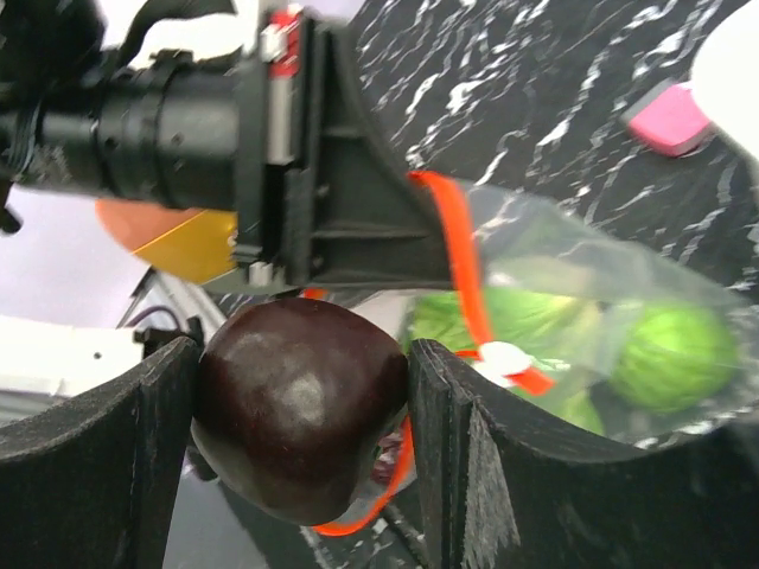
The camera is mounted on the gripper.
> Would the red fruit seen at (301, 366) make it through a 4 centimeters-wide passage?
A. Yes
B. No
B
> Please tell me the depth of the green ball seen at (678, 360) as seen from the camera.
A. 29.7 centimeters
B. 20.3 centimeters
A
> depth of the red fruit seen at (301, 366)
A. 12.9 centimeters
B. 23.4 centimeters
A
